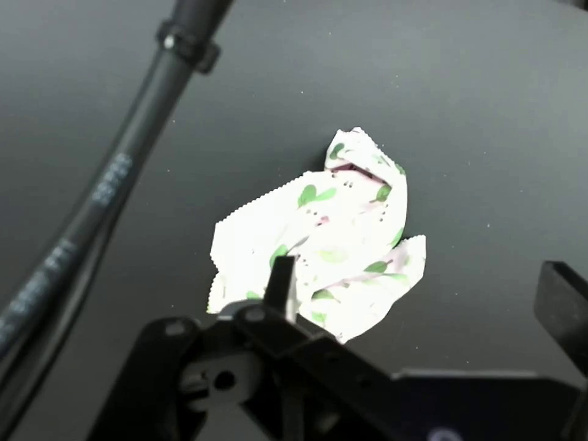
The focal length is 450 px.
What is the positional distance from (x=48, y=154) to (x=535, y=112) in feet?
1.13

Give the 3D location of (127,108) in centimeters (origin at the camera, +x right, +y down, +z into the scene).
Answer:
(-10.4, -7.1, 29.4)

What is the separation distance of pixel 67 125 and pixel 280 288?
0.22 m

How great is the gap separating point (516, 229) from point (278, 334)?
303 mm

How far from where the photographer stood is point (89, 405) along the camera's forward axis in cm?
32.2

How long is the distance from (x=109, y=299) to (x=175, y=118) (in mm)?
128

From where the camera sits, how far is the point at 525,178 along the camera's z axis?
0.34 metres

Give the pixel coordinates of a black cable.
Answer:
(146,119)

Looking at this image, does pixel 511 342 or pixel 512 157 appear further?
pixel 511 342

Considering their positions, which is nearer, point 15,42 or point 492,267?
point 15,42

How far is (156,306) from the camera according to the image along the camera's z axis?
31.7 cm

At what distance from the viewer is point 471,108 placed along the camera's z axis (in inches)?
12.86

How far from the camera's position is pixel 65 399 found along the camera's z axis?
31.9 cm

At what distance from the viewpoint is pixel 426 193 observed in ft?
1.09

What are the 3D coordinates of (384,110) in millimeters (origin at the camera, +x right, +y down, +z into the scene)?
(65, -79, 318)

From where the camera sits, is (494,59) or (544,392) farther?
(494,59)

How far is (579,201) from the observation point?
354 millimetres

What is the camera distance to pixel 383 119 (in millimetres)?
318
